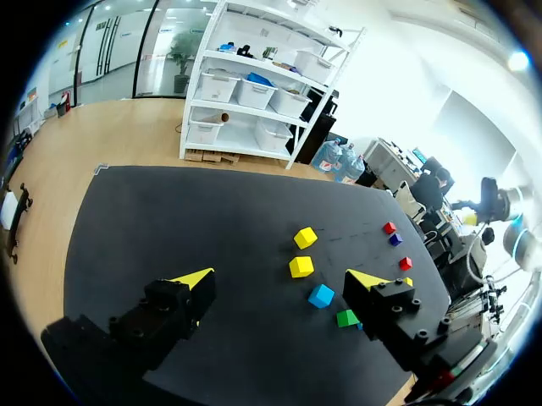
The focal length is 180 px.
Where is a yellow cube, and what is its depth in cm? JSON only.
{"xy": [301, 268], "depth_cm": 29.2}
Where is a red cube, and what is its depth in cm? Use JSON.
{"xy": [405, 264], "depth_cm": 43.5}
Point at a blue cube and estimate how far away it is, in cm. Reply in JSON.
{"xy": [320, 298], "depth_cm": 26.4}
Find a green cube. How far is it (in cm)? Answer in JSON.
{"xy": [347, 319], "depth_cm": 25.1}
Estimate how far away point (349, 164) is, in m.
1.951
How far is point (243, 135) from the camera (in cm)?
167.8
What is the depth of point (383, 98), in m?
1.839
